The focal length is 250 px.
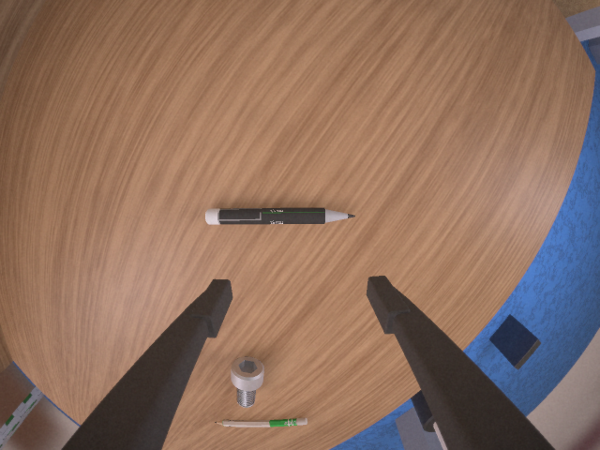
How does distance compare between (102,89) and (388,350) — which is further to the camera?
(388,350)

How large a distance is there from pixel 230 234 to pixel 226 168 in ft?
0.163

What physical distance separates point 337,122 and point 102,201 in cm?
21.1

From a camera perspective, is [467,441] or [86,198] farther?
[86,198]

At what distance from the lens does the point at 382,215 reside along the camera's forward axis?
17.7cm

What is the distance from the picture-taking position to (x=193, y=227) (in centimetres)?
17.9

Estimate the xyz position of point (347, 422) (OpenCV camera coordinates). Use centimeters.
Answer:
(6.2, 26.0, 24.7)

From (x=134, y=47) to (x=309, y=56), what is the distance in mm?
153

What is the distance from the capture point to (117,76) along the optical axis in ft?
0.472

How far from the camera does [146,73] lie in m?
0.146

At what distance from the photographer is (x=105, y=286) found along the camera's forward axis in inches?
7.63

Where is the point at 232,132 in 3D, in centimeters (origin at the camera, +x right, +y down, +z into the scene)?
(-4.8, -6.5, 16.1)

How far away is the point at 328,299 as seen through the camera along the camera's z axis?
0.195 metres

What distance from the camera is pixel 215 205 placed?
0.174 meters

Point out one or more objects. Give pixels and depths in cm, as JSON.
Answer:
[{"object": "bolt", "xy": [247, 379], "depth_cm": 18.2}, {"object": "pencil", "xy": [263, 423], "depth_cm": 23.6}, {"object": "marker", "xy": [273, 216], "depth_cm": 16.5}]

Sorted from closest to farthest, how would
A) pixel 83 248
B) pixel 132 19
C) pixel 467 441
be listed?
pixel 467 441, pixel 132 19, pixel 83 248

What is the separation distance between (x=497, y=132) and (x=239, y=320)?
285 mm

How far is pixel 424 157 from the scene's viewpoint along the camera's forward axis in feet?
0.545
